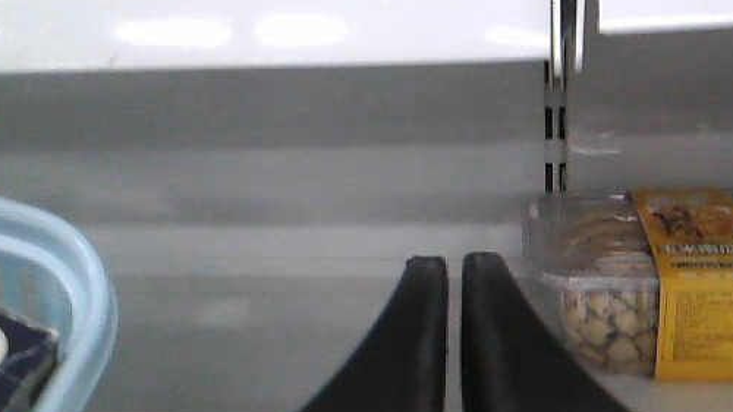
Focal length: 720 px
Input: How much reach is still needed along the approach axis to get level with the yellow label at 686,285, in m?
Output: around 0.285 m
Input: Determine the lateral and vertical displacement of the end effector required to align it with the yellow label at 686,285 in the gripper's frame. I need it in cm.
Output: right by 15.1 cm, down by 18.3 cm
